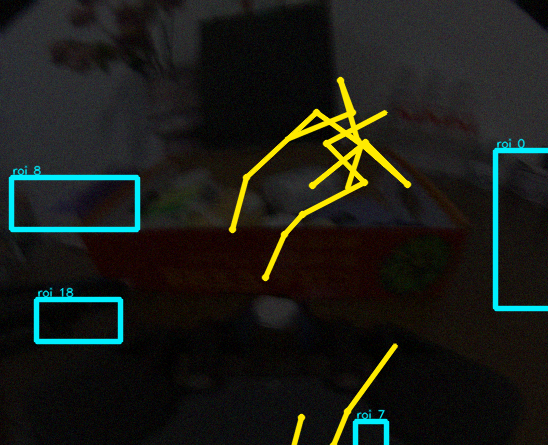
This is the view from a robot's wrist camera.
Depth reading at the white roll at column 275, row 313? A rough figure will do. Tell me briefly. About 0.13m from the camera.
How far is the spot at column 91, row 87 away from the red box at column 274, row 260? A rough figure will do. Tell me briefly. Best guess: 0.87m.
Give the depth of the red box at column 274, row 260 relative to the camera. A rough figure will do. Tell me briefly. Roughly 0.17m.
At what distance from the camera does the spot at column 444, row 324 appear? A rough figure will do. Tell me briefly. Somewhere near 0.16m.
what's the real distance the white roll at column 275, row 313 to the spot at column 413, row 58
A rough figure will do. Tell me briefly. I get 0.54m.
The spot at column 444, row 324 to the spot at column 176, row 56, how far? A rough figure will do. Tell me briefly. The distance is about 0.71m.
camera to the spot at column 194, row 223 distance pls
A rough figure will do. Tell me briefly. Around 0.21m.
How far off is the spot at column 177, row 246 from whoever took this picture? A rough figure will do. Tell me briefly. I'd say 0.17m.
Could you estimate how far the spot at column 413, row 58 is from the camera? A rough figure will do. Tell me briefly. The spot at column 413, row 58 sits about 0.35m away.
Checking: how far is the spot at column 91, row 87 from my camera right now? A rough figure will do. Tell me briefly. Maybe 0.54m.
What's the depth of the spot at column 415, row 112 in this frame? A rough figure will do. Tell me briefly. I'd estimate 0.38m.
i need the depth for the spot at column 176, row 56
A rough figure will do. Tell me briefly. Estimated at 0.46m.
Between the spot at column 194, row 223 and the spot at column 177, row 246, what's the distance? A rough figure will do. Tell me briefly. Straight line: 0.04m.
